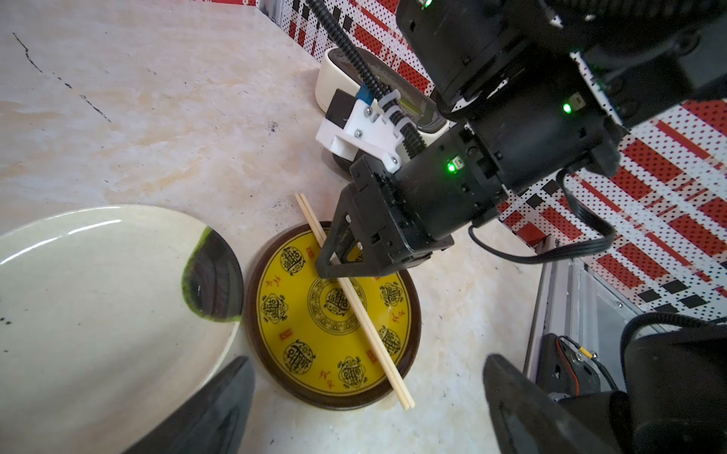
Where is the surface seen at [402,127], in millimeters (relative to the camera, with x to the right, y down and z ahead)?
(23, -59, 166)

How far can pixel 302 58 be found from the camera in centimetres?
46.1

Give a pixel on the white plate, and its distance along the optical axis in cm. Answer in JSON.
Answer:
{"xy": [98, 295], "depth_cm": 16.7}

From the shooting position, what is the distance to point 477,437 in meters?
0.214

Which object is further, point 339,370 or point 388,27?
point 388,27

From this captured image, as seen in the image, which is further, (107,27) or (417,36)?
(107,27)

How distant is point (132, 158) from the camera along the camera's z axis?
23.2 cm

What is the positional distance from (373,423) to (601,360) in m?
0.324

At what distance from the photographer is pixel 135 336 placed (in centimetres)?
16.3

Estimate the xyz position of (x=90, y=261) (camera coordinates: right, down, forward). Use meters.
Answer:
(-0.189, 0.024, 0.175)

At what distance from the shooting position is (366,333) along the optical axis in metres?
0.204

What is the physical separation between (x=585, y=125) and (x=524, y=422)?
0.406 ft

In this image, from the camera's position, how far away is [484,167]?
0.476 feet

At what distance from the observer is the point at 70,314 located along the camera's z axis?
0.157 meters

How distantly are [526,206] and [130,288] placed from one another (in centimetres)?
54.0

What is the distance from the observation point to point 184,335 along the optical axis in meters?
0.172

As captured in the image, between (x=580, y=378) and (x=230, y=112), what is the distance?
494 mm

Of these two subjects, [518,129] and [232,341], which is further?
[232,341]

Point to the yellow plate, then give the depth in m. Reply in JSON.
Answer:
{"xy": [311, 346], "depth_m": 0.200}
